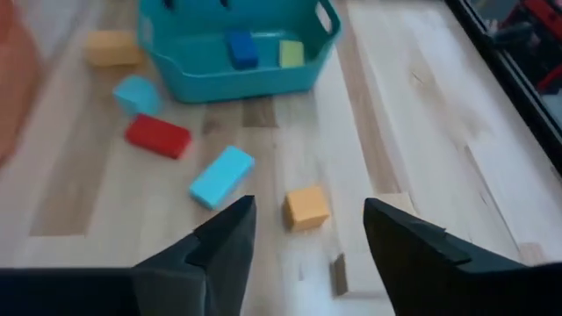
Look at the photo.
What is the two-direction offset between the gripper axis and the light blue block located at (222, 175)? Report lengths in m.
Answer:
left: 0.069 meters and down: 0.051 meters
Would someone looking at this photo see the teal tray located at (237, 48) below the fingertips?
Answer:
no
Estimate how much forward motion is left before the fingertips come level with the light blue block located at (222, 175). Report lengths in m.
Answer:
0.145 meters
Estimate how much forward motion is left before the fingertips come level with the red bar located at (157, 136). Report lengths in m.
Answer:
0.175 meters
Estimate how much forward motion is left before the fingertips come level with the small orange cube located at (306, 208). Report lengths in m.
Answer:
0.115 meters
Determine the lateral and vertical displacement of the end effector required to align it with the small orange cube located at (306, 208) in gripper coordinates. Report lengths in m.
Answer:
right: 0.007 meters and down: 0.068 meters
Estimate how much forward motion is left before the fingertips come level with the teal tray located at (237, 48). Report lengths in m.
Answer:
0.286 meters
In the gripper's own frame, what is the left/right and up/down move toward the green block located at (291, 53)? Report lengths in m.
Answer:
left: 0.003 meters and up: 0.055 meters
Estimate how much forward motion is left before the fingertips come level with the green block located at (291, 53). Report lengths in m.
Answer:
0.296 meters
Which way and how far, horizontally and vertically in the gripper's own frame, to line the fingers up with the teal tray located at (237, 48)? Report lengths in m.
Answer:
left: 0.072 meters and up: 0.061 meters
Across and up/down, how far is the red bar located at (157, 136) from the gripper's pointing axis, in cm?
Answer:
left: 13.8 centimeters and down: 2.1 centimeters
